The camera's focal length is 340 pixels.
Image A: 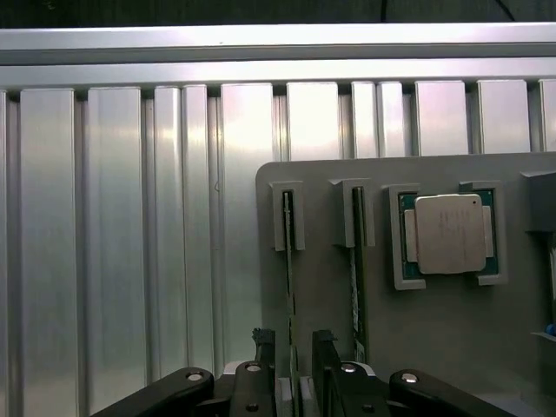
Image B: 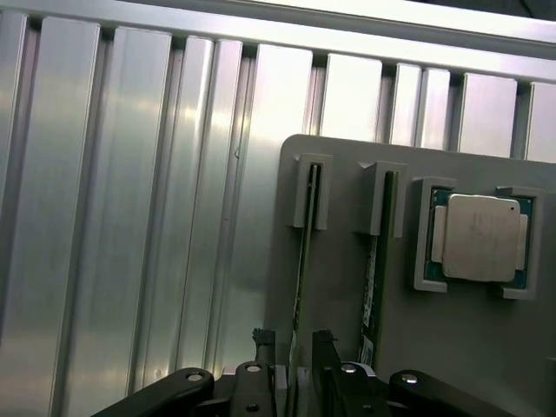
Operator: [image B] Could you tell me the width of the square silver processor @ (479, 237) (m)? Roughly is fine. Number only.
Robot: 0.05
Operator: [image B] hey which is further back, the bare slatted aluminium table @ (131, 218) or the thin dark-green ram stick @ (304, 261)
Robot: bare slatted aluminium table
